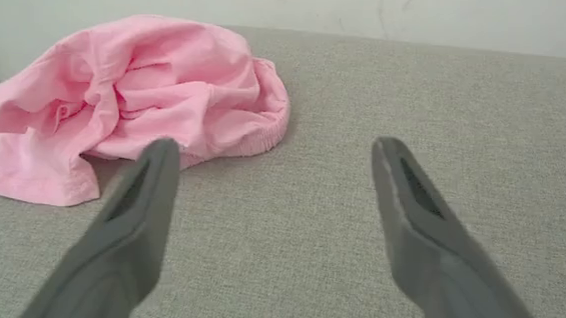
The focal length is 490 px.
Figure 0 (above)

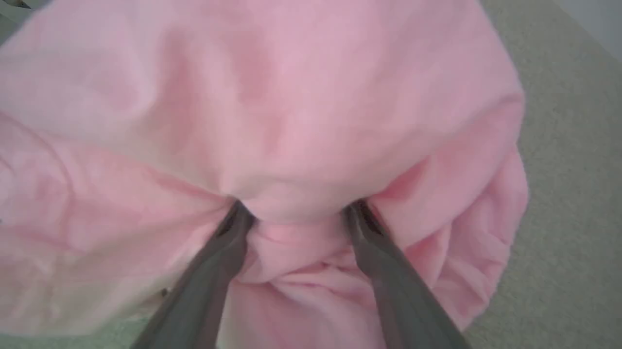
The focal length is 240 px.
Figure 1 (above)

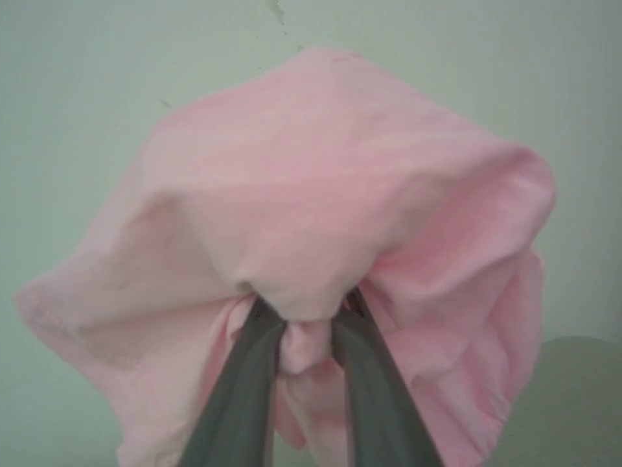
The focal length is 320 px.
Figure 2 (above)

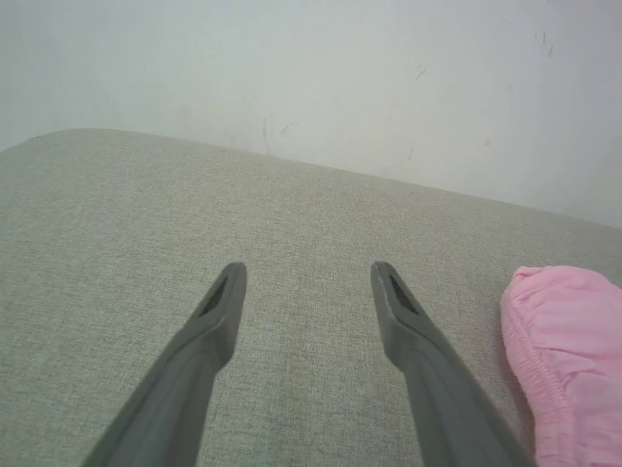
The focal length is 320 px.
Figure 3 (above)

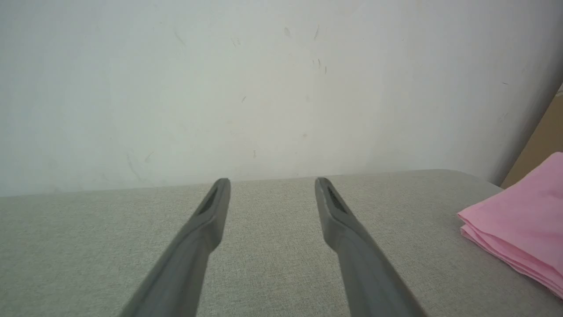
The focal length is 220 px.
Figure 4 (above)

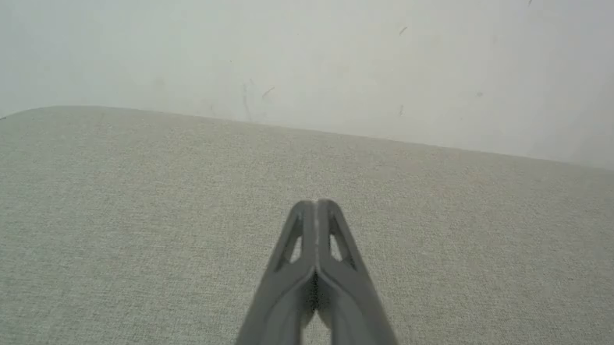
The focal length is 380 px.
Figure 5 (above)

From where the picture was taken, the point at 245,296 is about 9.6 inches away.
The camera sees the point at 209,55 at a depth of 23.6 inches.
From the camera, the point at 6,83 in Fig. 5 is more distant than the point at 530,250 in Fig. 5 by 12.9 inches.
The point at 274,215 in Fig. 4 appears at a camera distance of 11.3 inches.
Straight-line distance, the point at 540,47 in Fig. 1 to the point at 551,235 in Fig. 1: 6.0 inches.
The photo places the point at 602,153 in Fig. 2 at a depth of 22.1 inches.
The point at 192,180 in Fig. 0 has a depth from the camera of 13.1 inches.
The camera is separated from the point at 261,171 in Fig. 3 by 14.3 inches.
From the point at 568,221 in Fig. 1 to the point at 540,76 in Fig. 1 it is 4.3 inches.
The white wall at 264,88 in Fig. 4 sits 17.8 inches from the camera.
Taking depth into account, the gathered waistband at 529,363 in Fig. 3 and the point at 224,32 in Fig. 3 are 21.3 inches apart.
